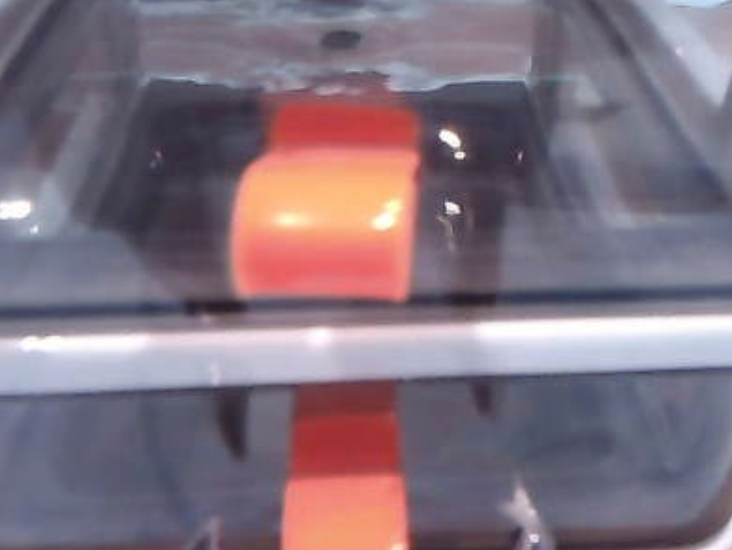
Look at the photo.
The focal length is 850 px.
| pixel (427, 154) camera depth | 9.9 centimeters |
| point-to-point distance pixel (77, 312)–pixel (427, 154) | 4.5 centimeters |
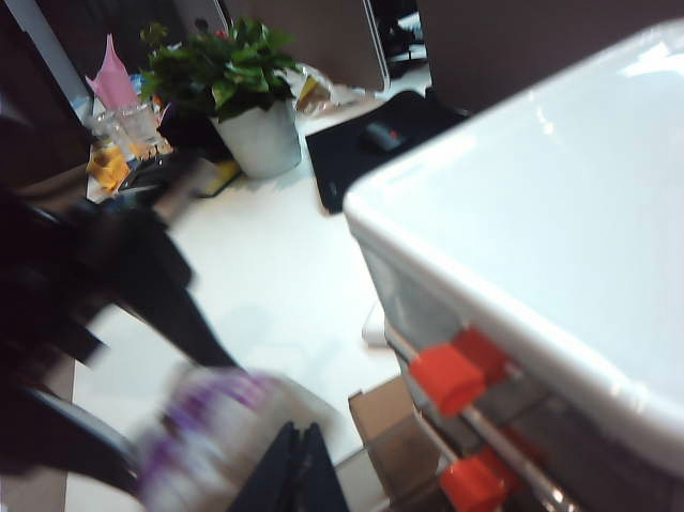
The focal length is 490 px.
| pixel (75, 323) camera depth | 17.2 centimeters |
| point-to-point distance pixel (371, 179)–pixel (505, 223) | 5.6 centimeters |
